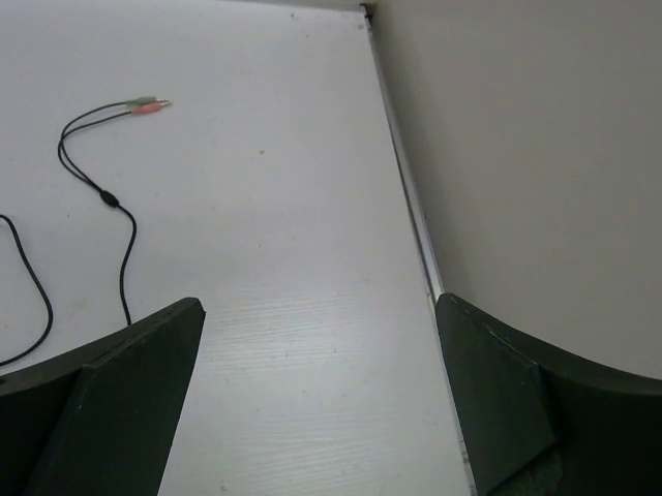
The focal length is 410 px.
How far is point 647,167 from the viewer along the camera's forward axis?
0.855ft

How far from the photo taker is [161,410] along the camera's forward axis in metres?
0.113

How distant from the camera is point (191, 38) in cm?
53.6

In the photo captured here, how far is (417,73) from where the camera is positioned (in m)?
0.537

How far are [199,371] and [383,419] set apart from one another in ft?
0.593

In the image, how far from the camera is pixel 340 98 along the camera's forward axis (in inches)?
21.48

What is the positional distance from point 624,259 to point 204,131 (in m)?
0.434

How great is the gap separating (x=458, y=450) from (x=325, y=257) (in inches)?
9.25

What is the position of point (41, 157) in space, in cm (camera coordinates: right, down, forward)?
(-31.0, -10.0, 43.0)

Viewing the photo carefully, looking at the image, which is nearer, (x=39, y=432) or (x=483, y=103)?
(x=39, y=432)

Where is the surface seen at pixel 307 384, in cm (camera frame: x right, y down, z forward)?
(-2.4, 12.9, 39.2)

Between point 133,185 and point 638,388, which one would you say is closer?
point 638,388

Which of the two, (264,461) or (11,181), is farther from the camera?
(11,181)

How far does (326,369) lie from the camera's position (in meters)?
0.402

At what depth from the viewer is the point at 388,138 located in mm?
535

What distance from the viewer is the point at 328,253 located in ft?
1.483

